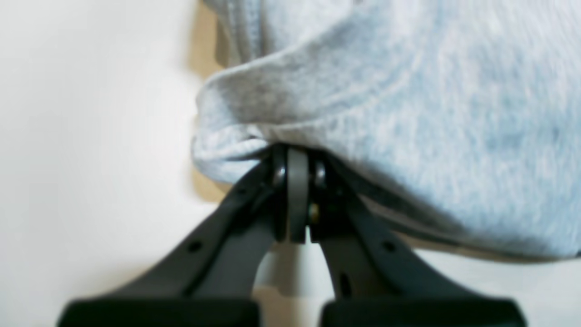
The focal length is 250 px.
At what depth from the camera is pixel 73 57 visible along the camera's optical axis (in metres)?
0.126

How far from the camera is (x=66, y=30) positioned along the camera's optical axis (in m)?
0.126

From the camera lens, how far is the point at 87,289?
0.136 meters

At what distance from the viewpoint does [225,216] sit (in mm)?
75

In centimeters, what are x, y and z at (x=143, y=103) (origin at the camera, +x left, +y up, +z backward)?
(7.7, 3.2, -12.5)

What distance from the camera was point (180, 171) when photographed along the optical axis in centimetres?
12.6

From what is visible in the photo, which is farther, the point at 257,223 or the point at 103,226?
the point at 103,226

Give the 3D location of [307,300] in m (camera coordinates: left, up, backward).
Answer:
(-0.006, -0.069, -0.127)

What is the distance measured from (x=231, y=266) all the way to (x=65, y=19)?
156 millimetres

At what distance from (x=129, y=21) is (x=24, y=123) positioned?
0.265 feet

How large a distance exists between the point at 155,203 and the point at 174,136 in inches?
1.42

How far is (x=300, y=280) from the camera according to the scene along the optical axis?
127 millimetres

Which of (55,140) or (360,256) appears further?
(55,140)

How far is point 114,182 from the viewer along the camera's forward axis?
128mm

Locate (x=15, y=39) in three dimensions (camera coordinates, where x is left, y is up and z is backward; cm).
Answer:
(15.0, 6.8, -12.7)

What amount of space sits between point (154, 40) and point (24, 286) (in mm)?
158

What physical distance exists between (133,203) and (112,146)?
3.1 centimetres

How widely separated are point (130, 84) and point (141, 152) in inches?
1.38

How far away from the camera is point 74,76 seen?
0.415 ft

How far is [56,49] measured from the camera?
0.414ft
